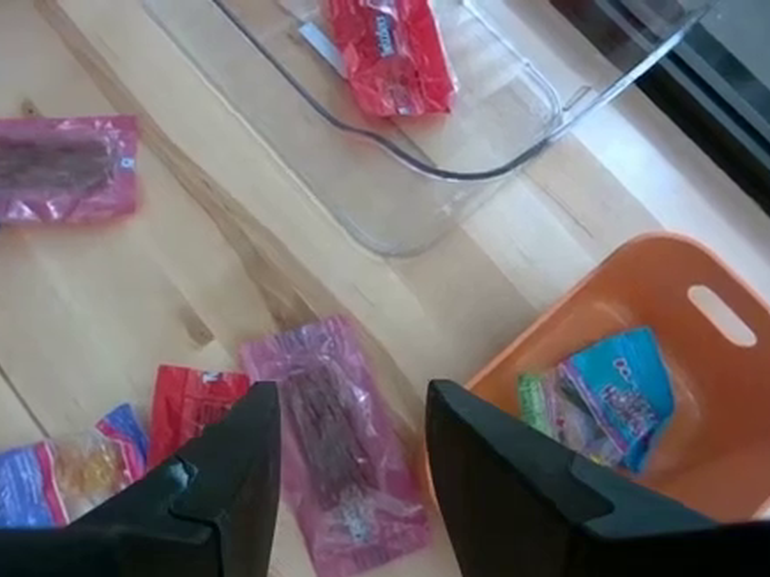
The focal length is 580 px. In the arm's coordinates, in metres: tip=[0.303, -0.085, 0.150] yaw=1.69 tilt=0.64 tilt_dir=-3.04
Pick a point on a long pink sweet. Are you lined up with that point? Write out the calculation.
Long pink sweet: at (334, 443)
Where the gripper would land if lowered straight down: (335, 453)
Error right in the picture ≈ 0.000 m
Error up in the picture ≈ 0.005 m
Picture right, in the arm's axes = (cos(yaw), sin(yaw)) = (cos(1.69), sin(1.69)) = (-0.119, 0.993)
Picture up, in the arm's axes = (-sin(yaw), cos(yaw)) = (-0.993, -0.119)
Move = error right × picture right + error up × picture up = 0.000 × (-0.119, 0.993) + 0.005 × (-0.993, -0.119) = (-0.005, -0.001) m
Target = tip + move = (0.303, -0.085) + (-0.005, -0.001) = (0.298, -0.086) m
Length of the move = √((-0.005)² + (-0.001)²) = 0.005 m
Lined up (within 0.02 m)? 0.005 < 0.02, so yes
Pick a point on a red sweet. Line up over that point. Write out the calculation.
Red sweet: at (391, 52)
Where the gripper would land if lowered straight down: (335, 453)
Error right in the picture ≈ 0.032 m
Error up in the picture ≈ 0.207 m
Picture right, in the arm's axes = (cos(yaw), sin(yaw)) = (cos(1.69), sin(1.69)) = (-0.119, 0.993)
Picture up, in the arm's axes = (-sin(yaw), cos(yaw)) = (-0.993, -0.119)
Move = error right × picture right + error up × picture up = 0.032 × (-0.119, 0.993) + 0.207 × (-0.993, -0.119) = (-0.209, 0.007) m
Target = tip + move = (0.303, -0.085) + (-0.209, 0.007) = (0.094, -0.078) m
Length of the move = √((-0.209)² + 0.007²) = 0.209 m
Already lined up (within 0.02 m)? 0.209 ≥ 0.02, so no
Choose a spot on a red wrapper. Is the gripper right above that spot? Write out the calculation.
Red wrapper: at (184, 410)
Where the gripper would land if lowered straight down: (335, 453)
Error right in the picture ≈ -0.067 m
Error up in the picture ≈ 0.019 m
Picture right, in the arm's axes = (cos(yaw), sin(yaw)) = (cos(1.69), sin(1.69)) = (-0.119, 0.993)
Picture up, in the arm's axes = (-sin(yaw), cos(yaw)) = (-0.993, -0.119)
Move = error right × picture right + error up × picture up = -0.067 × (-0.119, 0.993) + 0.019 × (-0.993, -0.119) = (-0.011, -0.069) m
Target = tip + move = (0.303, -0.085) + (-0.011, -0.069) = (0.292, -0.154) m
Length of the move = √((-0.011)² + (-0.069)²) = 0.070 m
Lined up (within 0.02 m)? 0.070 ≥ 0.02, so no
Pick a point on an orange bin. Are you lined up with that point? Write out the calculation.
Orange bin: at (740, 336)
Where the gripper would land if lowered straight down: (335, 453)
Error right in the picture ≈ 0.177 m
Error up in the picture ≈ 0.048 m
Picture right, in the arm's axes = (cos(yaw), sin(yaw)) = (cos(1.69), sin(1.69)) = (-0.119, 0.993)
Picture up, in the arm's axes = (-sin(yaw), cos(yaw)) = (-0.993, -0.119)
Move = error right × picture right + error up × picture up = 0.177 × (-0.119, 0.993) + 0.048 × (-0.993, -0.119) = (-0.069, 0.170) m
Target = tip + move = (0.303, -0.085) + (-0.069, 0.170) = (0.234, 0.085) m
Length of the move = √((-0.069)² + 0.170²) = 0.183 m
Lined up (within 0.02 m)? 0.183 ≥ 0.02, so no
